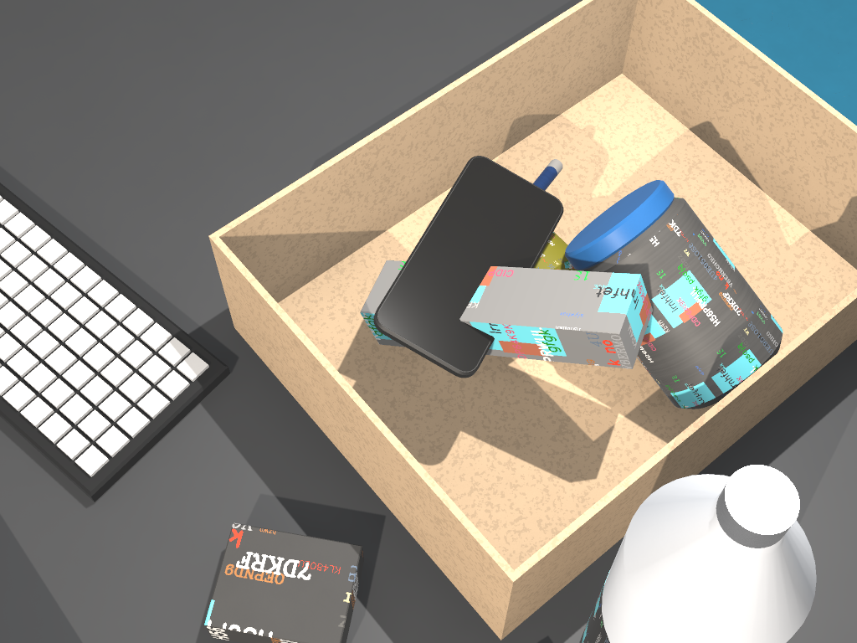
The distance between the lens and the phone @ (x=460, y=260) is 77.7 centimeters.
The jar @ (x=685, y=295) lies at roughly 75.2 centimeters from the camera.
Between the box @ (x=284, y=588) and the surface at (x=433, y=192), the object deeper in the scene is the surface at (x=433, y=192).
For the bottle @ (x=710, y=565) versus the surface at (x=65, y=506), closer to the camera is the bottle @ (x=710, y=565).
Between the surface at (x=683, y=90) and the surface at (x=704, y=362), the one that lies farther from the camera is the surface at (x=683, y=90).
